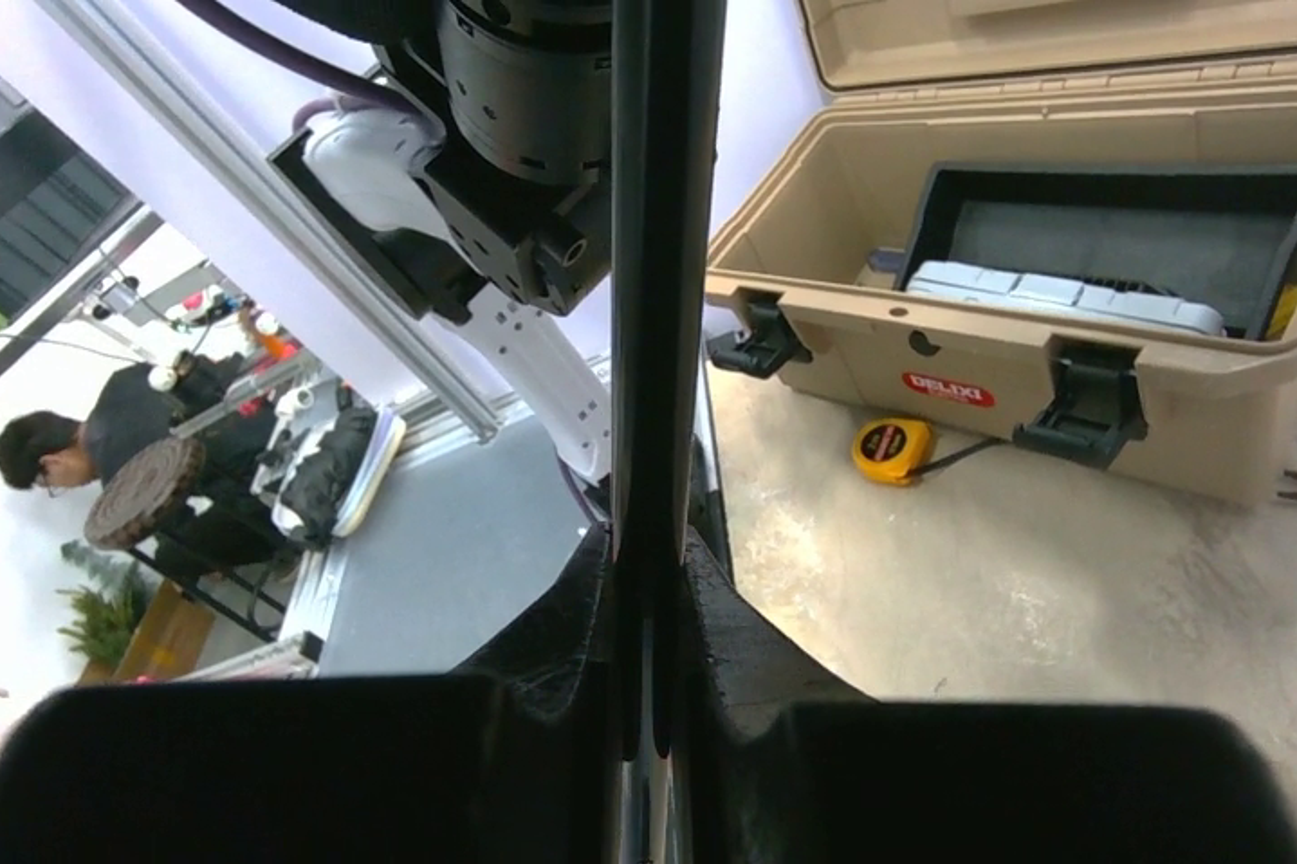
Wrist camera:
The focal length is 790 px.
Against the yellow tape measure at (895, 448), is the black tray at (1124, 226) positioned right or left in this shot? right
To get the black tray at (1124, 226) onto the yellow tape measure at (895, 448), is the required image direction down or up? down
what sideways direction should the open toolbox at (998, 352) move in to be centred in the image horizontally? left
